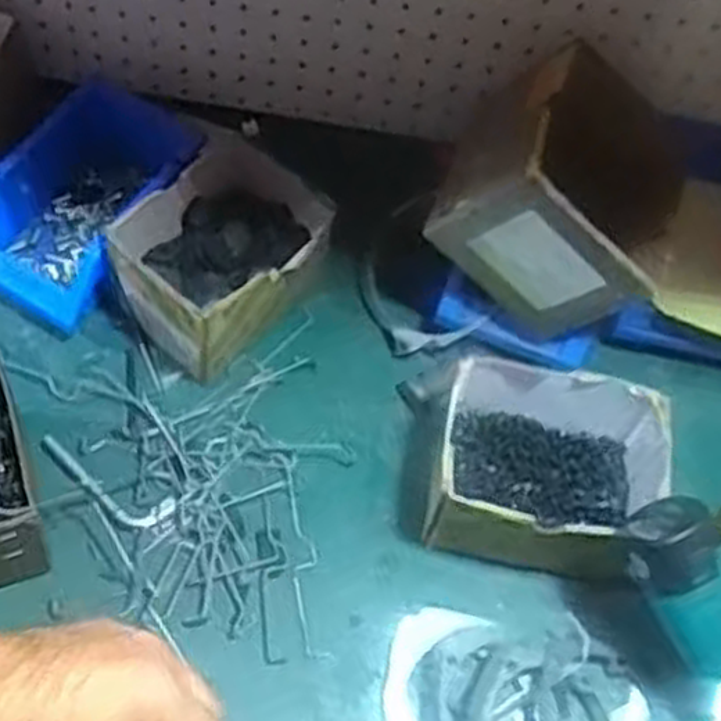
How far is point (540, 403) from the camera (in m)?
0.70
